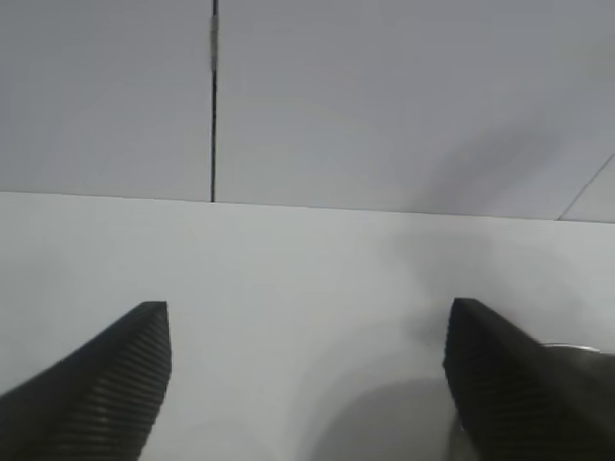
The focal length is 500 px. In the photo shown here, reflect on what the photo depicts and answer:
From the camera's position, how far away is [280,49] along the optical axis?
39.9 cm

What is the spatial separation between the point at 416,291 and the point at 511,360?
0.39 metres

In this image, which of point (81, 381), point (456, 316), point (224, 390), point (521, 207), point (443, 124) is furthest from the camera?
point (521, 207)

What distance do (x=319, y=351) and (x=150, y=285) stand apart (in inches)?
6.04

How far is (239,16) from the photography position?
0.38 m

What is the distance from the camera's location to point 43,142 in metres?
0.44

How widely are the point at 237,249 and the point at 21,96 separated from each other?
21.8 cm

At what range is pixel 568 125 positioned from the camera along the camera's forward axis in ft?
1.61

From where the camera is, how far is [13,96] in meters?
0.41

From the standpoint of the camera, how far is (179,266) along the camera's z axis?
443 millimetres

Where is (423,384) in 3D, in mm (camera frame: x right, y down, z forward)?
(89, 136, 405)

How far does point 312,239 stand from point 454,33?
226 mm

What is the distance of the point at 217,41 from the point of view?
1.273 ft

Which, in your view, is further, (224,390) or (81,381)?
(224,390)

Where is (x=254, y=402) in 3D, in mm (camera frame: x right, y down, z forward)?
(-44, 138, 371)

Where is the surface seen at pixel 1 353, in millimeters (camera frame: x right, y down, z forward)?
(-225, 98, 361)

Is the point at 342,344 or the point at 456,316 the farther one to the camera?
the point at 342,344

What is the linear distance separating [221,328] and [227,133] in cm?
17.3

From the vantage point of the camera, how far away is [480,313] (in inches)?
4.28

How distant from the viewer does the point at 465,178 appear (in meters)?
0.53

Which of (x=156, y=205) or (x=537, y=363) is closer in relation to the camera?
(x=537, y=363)

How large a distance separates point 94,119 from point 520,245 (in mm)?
447

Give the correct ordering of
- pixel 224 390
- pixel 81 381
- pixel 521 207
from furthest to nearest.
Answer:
pixel 521 207 → pixel 224 390 → pixel 81 381
